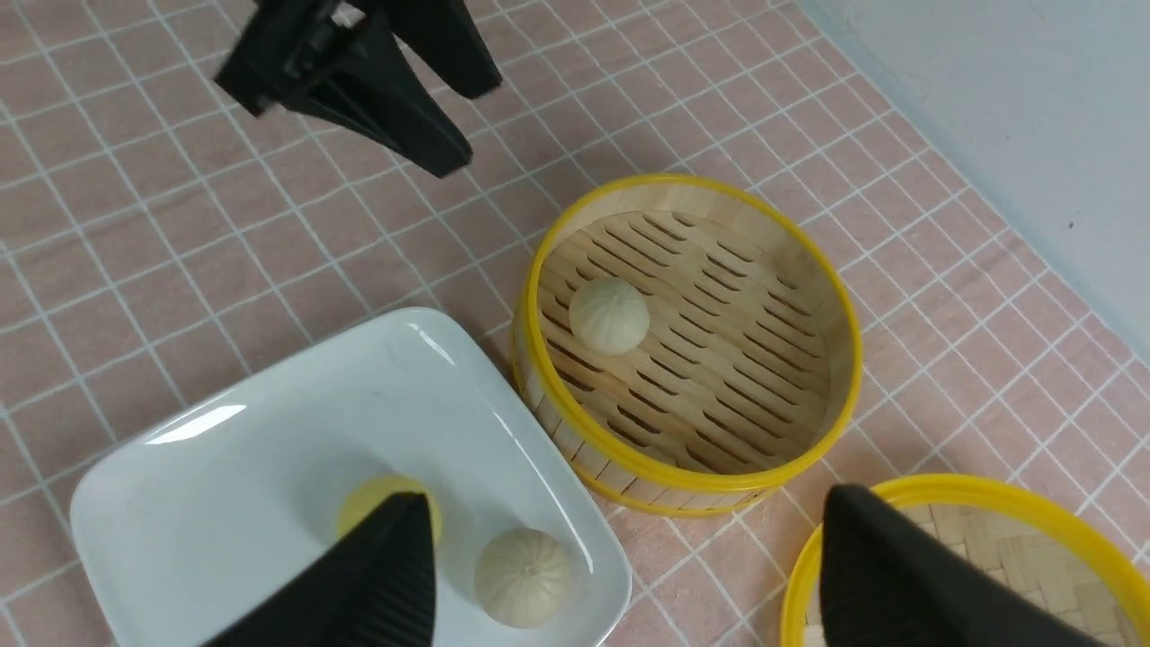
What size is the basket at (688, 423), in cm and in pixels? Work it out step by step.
Physical span ≈ 22.3 cm
Edges: (582, 198), (783, 483)
Span in the image = sqrt((783 - 582)^2 + (483 - 198)^2) = 349 px
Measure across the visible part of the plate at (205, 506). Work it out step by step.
Physical span ≈ 26.4 cm
Edges: (84, 477), (576, 477)
Span in the image = 576 - 84 = 492 px
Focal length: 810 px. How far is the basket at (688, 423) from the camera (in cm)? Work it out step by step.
Depth = focal length * physical span / span in the image = 810 * 22.3 / 349 = 51.8 cm
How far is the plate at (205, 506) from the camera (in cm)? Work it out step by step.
Depth = focal length * physical span / span in the image = 810 * 26.4 / 492 = 43.5 cm
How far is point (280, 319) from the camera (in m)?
0.521
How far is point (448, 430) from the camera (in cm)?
50.4
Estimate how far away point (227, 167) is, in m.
0.567
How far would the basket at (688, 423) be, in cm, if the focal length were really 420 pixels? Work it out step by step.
Depth = focal length * physical span / span in the image = 420 * 22.3 / 349 = 26.8 cm
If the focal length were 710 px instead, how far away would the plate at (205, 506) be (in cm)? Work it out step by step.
Depth = focal length * physical span / span in the image = 710 * 26.4 / 492 = 38.1 cm
